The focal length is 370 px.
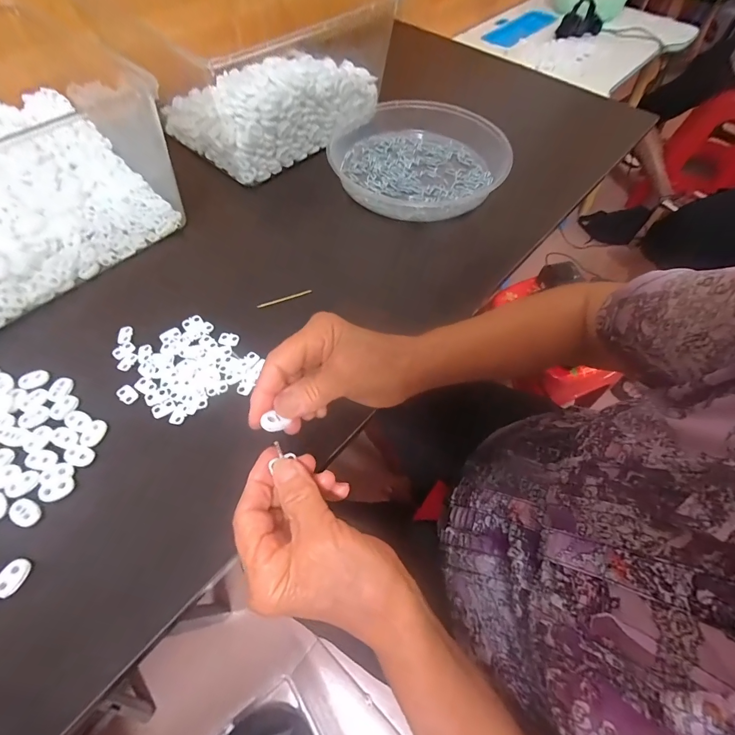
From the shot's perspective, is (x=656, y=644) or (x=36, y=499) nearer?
(x=656, y=644)

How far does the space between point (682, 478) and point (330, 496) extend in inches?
8.23

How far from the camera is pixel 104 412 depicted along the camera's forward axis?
313mm

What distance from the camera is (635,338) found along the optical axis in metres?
0.265

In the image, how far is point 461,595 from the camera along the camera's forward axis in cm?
33.7

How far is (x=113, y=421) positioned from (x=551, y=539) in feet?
1.182

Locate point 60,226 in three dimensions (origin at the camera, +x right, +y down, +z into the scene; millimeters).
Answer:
(-337, -154, 401)

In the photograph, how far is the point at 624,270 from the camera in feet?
4.990

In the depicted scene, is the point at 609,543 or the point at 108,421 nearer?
the point at 609,543

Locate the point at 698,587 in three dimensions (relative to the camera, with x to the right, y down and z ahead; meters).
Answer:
(0.156, 0.104, 0.173)

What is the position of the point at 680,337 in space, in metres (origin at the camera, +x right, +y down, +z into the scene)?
(0.199, -0.019, 0.232)

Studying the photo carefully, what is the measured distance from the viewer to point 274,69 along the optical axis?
0.451 m

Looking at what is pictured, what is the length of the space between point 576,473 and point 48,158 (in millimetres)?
644

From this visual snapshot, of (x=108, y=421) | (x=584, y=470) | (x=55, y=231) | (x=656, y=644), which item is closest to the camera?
(x=656, y=644)

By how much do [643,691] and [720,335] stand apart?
19.4 cm

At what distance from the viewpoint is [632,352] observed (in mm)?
273

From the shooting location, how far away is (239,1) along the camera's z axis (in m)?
0.577

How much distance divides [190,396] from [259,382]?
0.387 ft

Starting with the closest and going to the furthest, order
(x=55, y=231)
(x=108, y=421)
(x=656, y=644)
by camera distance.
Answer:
(x=656, y=644) → (x=108, y=421) → (x=55, y=231)

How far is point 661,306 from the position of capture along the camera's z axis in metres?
0.249

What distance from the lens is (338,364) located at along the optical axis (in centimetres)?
23.9

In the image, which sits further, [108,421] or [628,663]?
[108,421]

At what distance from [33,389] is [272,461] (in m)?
0.249
